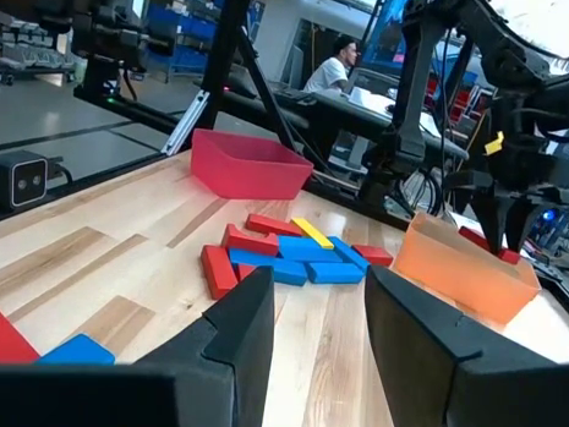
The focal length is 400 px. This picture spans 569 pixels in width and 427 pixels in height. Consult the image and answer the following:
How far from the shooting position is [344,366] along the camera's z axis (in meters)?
0.355

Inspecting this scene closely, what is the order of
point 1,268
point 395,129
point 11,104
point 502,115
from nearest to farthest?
point 1,268, point 502,115, point 395,129, point 11,104

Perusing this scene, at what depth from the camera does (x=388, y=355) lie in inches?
3.40

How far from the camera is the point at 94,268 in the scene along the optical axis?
356 millimetres

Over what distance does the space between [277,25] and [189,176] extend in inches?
150.39

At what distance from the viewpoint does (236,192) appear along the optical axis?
1.999 ft

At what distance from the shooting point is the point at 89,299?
0.320m

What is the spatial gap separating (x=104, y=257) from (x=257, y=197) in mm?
306

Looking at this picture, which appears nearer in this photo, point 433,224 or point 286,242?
point 286,242

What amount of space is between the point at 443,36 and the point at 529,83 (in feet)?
0.847

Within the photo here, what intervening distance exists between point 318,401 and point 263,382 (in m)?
0.248

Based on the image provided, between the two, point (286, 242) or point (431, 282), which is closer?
point (286, 242)

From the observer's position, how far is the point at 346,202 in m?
0.768

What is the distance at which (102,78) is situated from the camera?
789 mm

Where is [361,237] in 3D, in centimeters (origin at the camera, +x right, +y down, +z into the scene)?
(12.8, 4.1, 66.1)

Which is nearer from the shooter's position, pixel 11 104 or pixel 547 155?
pixel 547 155

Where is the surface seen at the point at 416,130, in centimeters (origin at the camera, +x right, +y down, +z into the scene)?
(24.2, -15.2, 72.6)

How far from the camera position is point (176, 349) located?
62 millimetres

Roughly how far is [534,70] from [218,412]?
0.607m

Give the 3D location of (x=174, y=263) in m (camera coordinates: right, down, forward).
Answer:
(-0.113, 0.052, 0.405)

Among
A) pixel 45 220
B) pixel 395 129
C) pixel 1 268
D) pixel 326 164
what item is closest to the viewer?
pixel 1 268

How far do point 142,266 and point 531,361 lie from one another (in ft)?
1.211

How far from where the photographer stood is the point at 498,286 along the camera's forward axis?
52.8 cm
